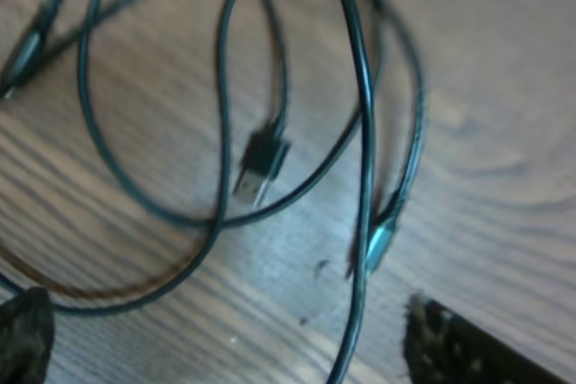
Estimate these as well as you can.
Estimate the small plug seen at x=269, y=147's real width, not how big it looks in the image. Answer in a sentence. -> For the small plug seen at x=269, y=147, the width is 1.6 cm.
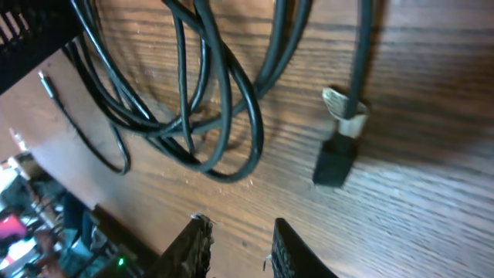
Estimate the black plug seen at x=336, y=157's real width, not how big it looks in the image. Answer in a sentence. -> For the black plug seen at x=336, y=157, the width is 1.2 cm.
